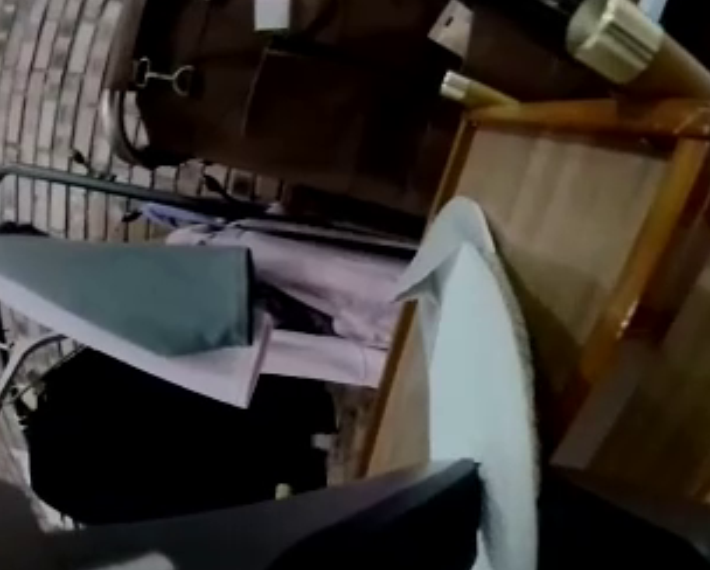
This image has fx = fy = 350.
Estimate the distance from the camera to the spot at (335, 230). (in inches) Just the number. 23.0
What's the camera's distance to the spot at (286, 26)? (in inches) Just the number. 12.3
Distance of the spot at (309, 3) from the lens? (in inches) Just the number. 11.9
camera to the spot at (500, 230) distance pls
(in inches) Just the number. 8.2
Depth estimate for the spot at (223, 213), please. (in inches) Just the number. 24.4
Please report the distance between the lens and the spot at (664, 153). (in inches) Just the number. 3.2
